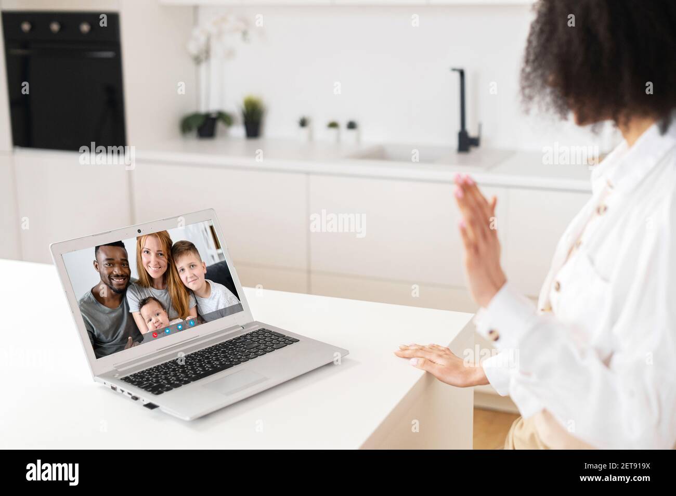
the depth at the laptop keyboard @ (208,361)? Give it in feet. 5.9 feet.
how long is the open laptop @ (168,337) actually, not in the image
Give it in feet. 1.4 feet.
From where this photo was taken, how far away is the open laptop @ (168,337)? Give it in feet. 6.0 feet.
